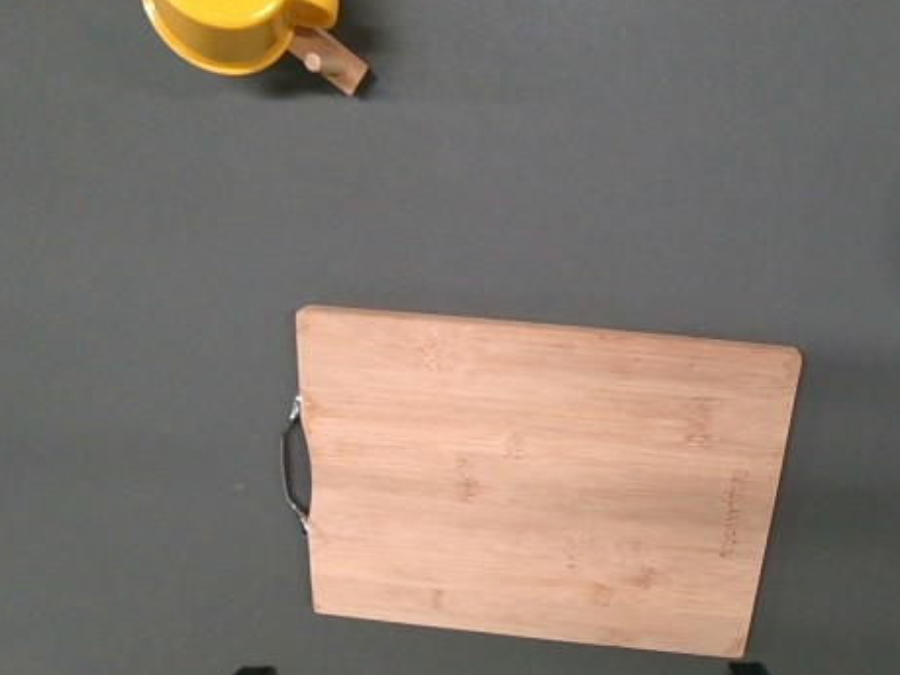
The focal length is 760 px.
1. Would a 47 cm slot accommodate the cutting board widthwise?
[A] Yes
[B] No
A
